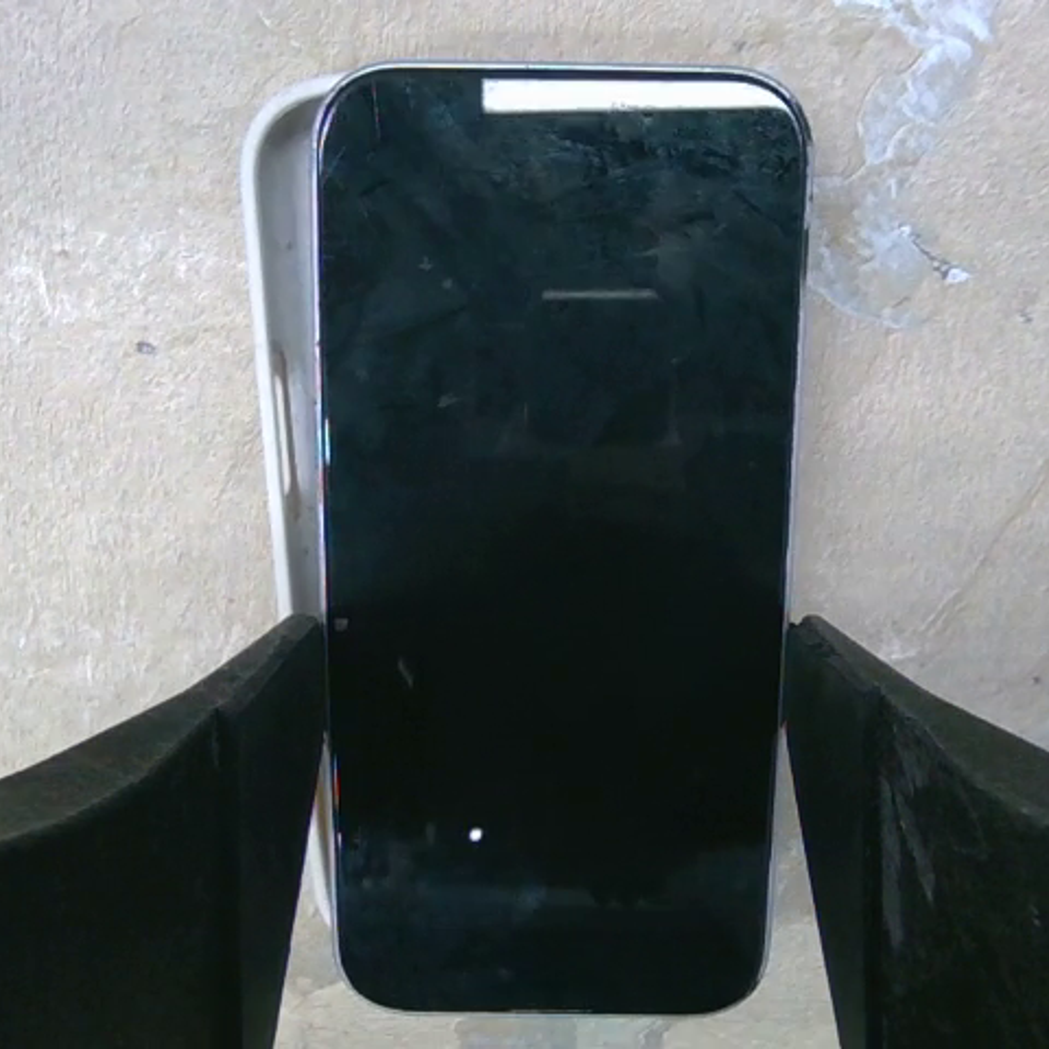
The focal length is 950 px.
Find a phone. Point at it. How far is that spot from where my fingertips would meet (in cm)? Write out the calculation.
Where the fingertips would meet: pixel (558, 637), depth ≈ 15.0 cm
Phone: pixel (560, 208), depth ≈ 13.4 cm
Ahead = object depth - fingertip depth = 13.4 - 15.0 = -1.6 cm
Right of the fingertips ≈ 0.1 cm
Down from the fingertips ≈ -6.2 cm
Total distance = √(ahead² + right² + down²) = √((-1.6)² + 0.1² + (-6.2)²) = 6.4 cm
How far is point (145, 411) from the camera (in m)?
0.161
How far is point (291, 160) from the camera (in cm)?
15.0
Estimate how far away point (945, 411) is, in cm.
16.1
